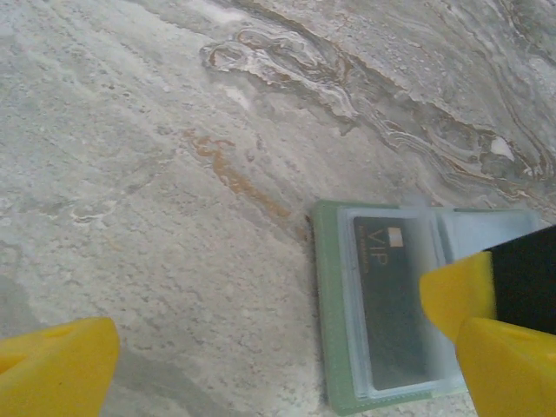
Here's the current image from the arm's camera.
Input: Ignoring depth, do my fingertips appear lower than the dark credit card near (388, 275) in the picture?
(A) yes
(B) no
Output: A
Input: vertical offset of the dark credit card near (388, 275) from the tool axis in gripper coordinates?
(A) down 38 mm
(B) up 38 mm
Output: A
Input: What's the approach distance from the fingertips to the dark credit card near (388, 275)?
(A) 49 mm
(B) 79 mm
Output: B
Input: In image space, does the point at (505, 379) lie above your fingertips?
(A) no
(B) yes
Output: A
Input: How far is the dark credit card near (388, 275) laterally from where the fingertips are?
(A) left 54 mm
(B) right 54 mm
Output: B
